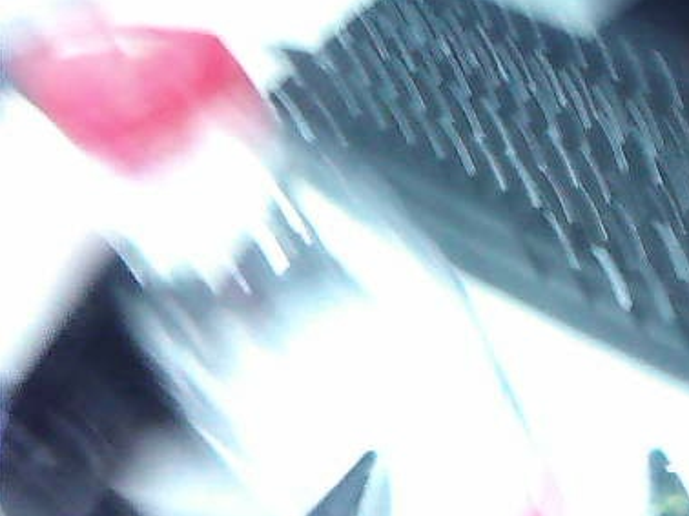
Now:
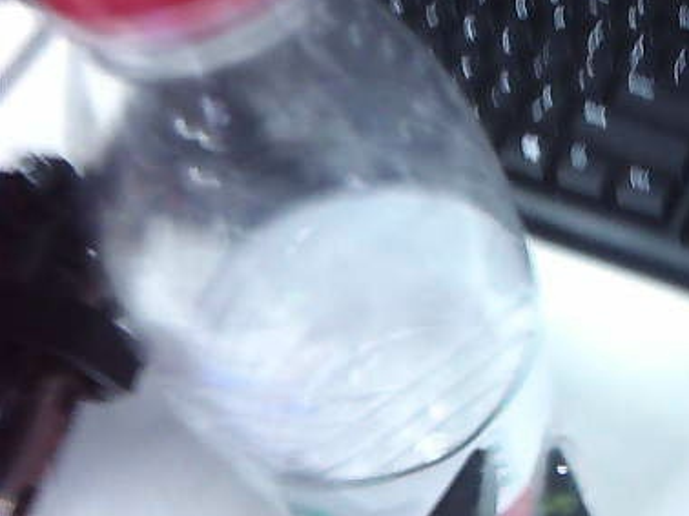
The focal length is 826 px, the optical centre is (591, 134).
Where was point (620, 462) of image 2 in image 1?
out of view
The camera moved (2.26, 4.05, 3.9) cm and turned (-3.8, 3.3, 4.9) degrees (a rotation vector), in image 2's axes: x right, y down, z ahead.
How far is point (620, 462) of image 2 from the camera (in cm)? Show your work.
Same point in image 1: out of view, so can't triangulate
Estimated depth ≈ 26.4 cm
